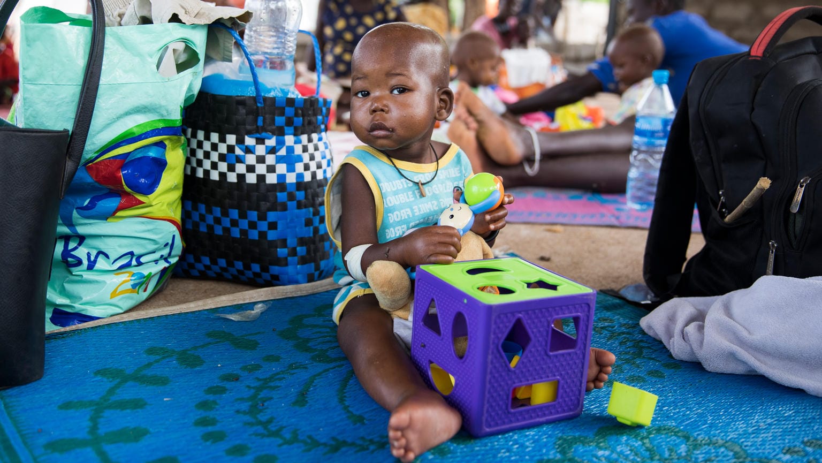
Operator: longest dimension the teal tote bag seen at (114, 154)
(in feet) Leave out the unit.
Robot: 1.2
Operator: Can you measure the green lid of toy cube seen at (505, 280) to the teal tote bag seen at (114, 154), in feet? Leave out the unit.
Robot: 1.8
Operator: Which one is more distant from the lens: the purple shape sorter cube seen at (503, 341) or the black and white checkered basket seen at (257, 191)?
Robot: black and white checkered basket
